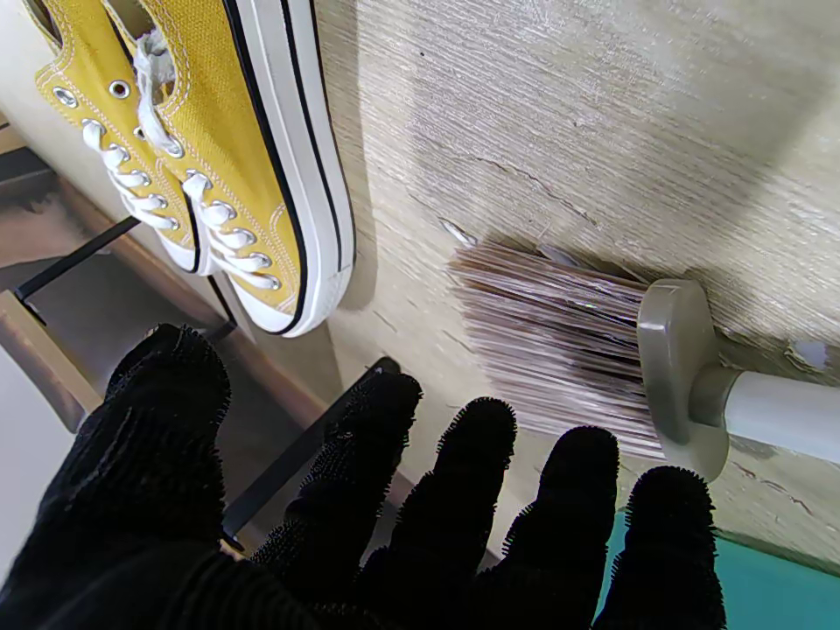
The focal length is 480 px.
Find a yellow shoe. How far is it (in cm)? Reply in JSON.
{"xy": [234, 116], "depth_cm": 17.4}
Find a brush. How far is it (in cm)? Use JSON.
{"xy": [596, 344], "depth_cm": 15.7}
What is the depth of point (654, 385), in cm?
13.1
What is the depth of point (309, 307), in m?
0.258
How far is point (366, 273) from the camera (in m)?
0.270
